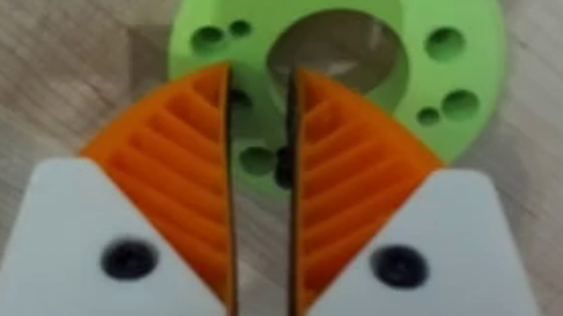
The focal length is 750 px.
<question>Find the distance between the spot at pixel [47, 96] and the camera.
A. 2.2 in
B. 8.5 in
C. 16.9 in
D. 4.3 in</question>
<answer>B</answer>
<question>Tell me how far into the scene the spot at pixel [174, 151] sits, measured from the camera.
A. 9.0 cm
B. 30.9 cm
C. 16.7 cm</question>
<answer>C</answer>
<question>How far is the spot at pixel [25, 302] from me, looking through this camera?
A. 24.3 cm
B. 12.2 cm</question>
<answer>B</answer>
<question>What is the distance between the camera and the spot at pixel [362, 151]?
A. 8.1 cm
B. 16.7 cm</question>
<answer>B</answer>
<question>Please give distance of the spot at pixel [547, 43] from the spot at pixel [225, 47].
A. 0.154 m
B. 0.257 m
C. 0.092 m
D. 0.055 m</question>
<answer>C</answer>
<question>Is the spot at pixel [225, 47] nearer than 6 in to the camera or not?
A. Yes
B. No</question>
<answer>B</answer>
